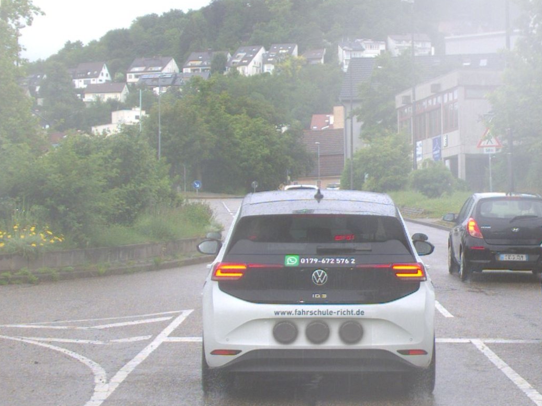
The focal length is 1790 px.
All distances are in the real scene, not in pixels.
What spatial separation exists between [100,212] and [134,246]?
1136mm

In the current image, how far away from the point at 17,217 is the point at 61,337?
11.7 m

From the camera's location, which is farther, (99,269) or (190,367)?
(99,269)

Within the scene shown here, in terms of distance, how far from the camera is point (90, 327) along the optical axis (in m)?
20.2

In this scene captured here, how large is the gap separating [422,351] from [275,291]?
1.13m

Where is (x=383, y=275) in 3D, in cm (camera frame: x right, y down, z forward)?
(80, 51, 1279)

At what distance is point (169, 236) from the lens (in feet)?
112

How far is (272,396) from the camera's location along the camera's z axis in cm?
1279

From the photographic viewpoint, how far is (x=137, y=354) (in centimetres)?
1687

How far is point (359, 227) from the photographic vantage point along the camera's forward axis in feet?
42.2

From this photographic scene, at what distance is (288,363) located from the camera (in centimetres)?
1263

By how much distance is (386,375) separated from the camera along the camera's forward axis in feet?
41.5

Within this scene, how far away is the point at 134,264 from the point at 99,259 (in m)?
0.80

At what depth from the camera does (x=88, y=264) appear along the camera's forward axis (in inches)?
1178

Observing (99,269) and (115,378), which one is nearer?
(115,378)

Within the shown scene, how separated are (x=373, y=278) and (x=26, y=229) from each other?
706 inches

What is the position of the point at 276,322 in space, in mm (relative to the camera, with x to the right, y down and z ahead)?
(41, 833, 12673)

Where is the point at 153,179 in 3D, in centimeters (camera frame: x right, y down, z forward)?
(-228, -45, 3488)

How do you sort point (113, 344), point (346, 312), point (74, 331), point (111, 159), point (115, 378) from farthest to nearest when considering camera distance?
point (111, 159) → point (74, 331) → point (113, 344) → point (115, 378) → point (346, 312)

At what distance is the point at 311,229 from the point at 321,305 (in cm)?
58

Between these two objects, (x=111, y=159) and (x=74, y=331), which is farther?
(x=111, y=159)

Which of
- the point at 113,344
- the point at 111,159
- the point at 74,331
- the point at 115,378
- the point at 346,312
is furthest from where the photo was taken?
the point at 111,159

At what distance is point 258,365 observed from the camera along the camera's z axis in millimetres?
12715
